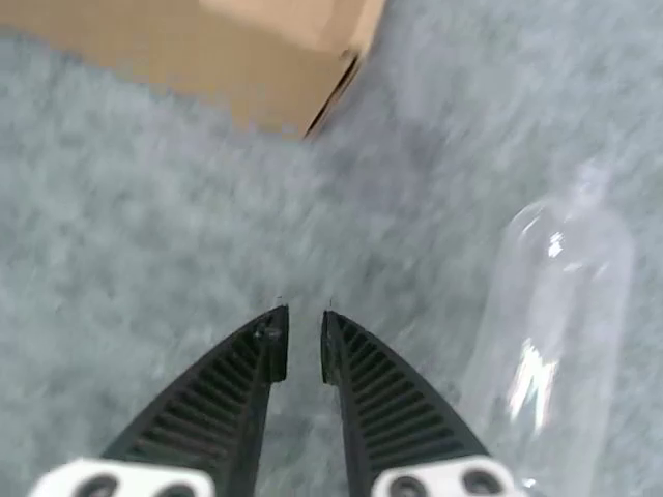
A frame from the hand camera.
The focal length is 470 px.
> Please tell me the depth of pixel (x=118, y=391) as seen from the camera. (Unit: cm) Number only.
13.4
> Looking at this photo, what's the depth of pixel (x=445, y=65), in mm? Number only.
189
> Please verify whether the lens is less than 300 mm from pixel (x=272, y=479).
Yes.
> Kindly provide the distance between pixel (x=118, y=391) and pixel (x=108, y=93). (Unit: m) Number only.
0.092
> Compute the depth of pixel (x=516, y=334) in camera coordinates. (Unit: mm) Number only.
176
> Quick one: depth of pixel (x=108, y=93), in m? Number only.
0.149
